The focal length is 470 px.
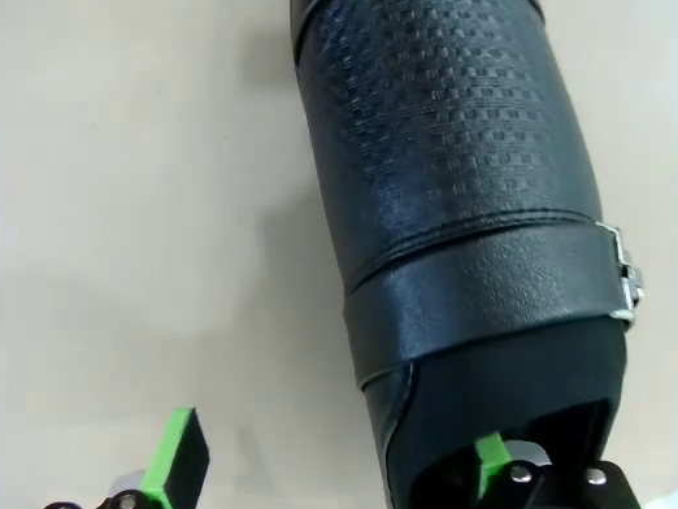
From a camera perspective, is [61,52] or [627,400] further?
[627,400]

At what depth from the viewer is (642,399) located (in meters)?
0.22

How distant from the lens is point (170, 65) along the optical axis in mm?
152

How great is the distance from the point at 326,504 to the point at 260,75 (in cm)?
20.1

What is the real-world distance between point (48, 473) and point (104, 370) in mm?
88

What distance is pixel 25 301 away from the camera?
17.3cm

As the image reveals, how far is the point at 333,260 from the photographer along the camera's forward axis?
179 millimetres

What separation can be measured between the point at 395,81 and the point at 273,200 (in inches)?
3.02

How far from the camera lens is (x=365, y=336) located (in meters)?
0.11

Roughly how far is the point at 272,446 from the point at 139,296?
9.1 cm

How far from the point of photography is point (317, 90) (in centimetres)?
12.4

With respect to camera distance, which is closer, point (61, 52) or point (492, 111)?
point (492, 111)

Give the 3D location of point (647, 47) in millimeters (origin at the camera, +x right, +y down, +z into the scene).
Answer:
(135, -92, 161)

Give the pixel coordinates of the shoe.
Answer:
(460, 204)

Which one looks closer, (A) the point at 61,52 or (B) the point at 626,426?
(A) the point at 61,52

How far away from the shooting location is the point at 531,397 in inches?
3.62

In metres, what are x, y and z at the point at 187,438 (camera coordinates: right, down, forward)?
(-0.042, 0.051, 0.119)

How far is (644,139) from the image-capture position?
0.570ft
